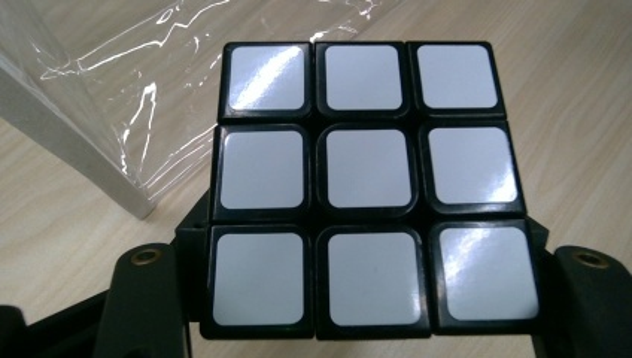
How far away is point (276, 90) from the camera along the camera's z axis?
73 millimetres

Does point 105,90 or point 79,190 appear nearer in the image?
point 79,190

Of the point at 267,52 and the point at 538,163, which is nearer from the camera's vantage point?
the point at 267,52

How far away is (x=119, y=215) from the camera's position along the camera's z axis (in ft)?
0.553

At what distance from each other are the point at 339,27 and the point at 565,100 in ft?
0.503

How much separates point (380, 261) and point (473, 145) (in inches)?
1.26

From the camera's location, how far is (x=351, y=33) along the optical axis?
0.215m

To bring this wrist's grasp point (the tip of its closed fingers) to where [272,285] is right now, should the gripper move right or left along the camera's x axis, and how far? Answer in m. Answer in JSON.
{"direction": "left", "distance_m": 0.018}

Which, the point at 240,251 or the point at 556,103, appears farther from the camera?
the point at 556,103

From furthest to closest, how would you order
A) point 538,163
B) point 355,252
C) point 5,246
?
point 538,163 → point 5,246 → point 355,252

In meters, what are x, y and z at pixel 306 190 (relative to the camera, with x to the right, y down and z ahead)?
(-0.002, 0.002, 0.066)

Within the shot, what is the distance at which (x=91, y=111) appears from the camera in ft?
0.615

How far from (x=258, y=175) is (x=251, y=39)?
0.171m

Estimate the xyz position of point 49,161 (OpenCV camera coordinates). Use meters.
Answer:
(-0.146, -0.010, 0.176)

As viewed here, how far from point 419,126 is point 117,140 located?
0.176 metres

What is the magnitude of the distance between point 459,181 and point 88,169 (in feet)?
0.418

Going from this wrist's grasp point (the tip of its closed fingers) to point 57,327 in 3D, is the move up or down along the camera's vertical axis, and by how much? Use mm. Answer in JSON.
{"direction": "down", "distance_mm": 21}

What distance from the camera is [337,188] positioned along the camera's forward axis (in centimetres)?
6.5

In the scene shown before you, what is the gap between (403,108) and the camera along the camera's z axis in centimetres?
7.0

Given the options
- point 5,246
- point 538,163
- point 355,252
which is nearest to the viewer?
point 355,252

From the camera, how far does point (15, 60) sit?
19.6 centimetres

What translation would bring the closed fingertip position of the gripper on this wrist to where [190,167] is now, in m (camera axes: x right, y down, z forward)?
(-0.079, -0.014, 0.065)

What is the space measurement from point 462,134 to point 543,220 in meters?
0.148

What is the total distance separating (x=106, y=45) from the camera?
20.2 cm

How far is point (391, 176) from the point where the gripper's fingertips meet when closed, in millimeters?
49

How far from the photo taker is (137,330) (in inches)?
1.97

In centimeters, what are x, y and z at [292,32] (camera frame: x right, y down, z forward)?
(-1.5, -9.7, 21.3)
